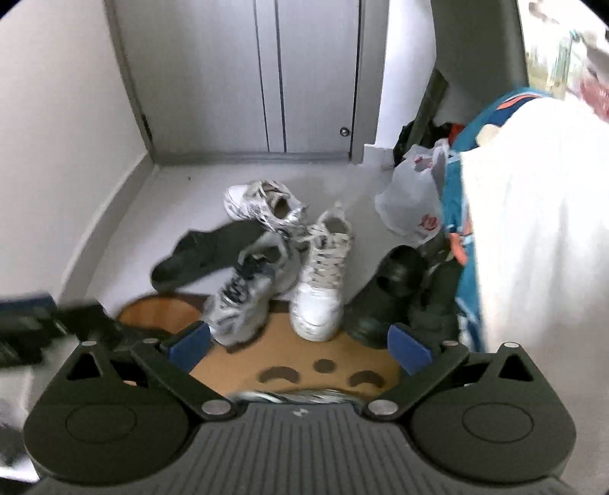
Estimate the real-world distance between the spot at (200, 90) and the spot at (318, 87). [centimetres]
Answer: 35.3 cm
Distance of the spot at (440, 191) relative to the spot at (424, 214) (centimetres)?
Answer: 7.6 cm
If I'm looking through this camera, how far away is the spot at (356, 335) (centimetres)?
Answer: 49.4 cm
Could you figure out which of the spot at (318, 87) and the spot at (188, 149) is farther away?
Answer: The spot at (188, 149)
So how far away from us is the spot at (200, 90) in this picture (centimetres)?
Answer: 70.5 cm
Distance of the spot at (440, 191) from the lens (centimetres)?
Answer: 53.2 cm
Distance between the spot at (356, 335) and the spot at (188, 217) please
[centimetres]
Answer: 55.6 cm
